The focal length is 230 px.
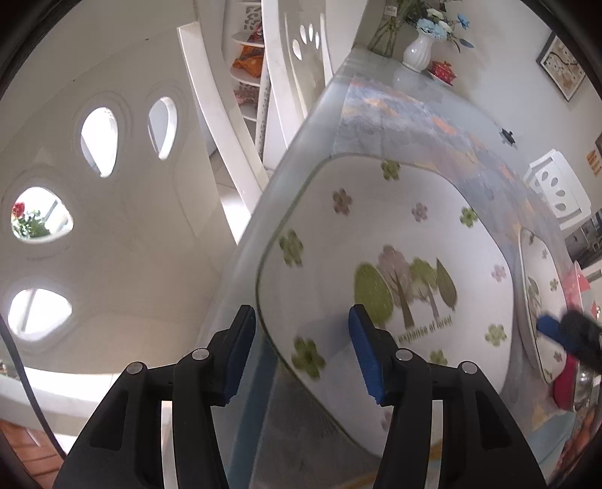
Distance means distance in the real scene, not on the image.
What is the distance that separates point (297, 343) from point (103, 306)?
147 millimetres

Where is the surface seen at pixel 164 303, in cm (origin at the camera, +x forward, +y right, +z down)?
(19.0, -12.9, 5.0)

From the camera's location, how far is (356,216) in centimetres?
16.3

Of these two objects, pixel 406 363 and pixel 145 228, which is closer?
pixel 406 363

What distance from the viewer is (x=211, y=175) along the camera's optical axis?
221 mm

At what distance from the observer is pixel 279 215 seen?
154 millimetres

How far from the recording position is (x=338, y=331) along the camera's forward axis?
0.121 m

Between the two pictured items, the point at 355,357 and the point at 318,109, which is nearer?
the point at 355,357

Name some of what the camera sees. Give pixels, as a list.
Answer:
- small red pot [444,72]

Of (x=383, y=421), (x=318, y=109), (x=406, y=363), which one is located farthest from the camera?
(x=318, y=109)

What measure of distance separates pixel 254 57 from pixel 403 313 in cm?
93.4

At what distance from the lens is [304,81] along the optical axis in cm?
35.8

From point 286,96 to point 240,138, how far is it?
158 millimetres

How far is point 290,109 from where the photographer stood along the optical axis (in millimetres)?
336

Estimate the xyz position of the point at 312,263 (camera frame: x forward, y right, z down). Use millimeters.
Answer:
(140, 8, 8)

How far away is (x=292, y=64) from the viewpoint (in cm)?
30.1

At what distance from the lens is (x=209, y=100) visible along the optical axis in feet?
0.588

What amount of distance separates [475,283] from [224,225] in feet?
0.868
